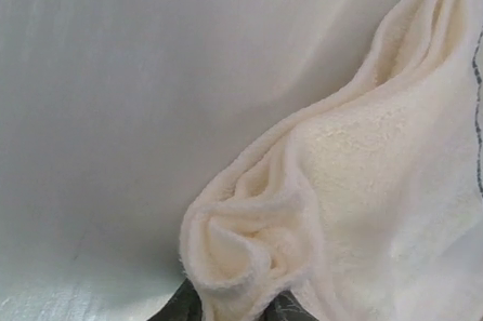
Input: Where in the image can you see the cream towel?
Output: column 384, row 170
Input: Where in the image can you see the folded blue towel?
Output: Not found.
